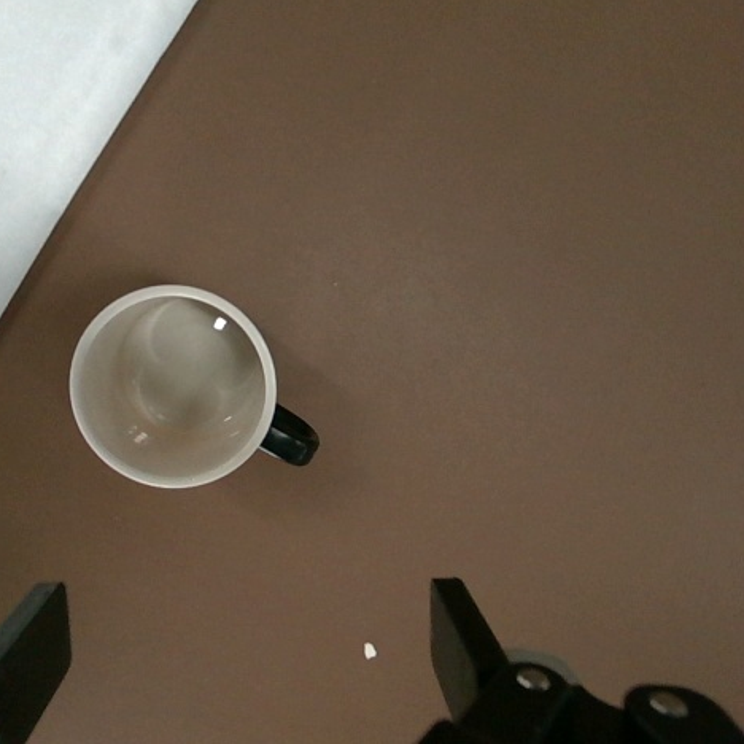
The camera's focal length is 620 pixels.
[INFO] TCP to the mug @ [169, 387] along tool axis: 210 mm
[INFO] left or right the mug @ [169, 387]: Left
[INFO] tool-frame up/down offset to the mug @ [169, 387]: Up by 22 mm
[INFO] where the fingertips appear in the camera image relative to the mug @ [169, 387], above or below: Below
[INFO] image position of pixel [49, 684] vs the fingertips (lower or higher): Lower
